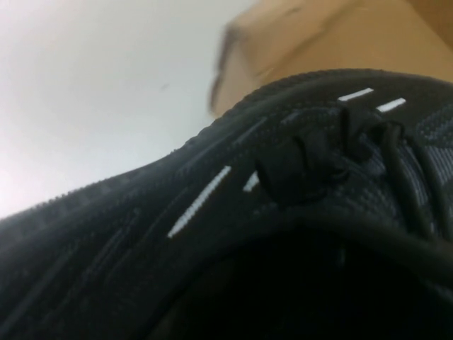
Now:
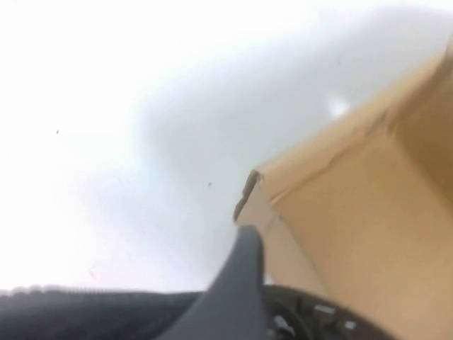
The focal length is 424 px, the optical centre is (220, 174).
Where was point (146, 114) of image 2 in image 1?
[57, 17]
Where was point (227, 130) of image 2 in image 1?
[164, 23]
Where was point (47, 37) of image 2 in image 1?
out of view
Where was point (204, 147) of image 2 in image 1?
[138, 50]
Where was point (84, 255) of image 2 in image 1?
[12, 206]
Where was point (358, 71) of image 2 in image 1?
out of view
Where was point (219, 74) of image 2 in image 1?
out of view
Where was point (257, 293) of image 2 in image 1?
on the gripper
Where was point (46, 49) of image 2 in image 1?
out of view
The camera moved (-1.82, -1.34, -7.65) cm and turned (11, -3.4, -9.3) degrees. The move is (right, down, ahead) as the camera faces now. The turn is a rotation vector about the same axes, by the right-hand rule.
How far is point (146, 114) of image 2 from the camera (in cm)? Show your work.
Same point in image 1: (57, 17)
Lens distortion: small
Without the rotation = (57, 17) rotated by (-11, 3.4, 9.3) degrees = (112, 86)
Shift in x = 112 - 146 = -34 px
Pixels from centre = 112 - 220 = -108 px
Depth = (focal length · move right - pixels from centre · move ahead) / shift = (424 · (-1.82) - (-108) · (-7.65)) / (-34) = (-771.68 - 826.2) / (-34) = -1597.88 / (-34) = 47.0 cm
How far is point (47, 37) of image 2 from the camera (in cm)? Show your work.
Same point in image 1: out of view, so can't triangulate
Depth by eye ≈ 50.2 cm
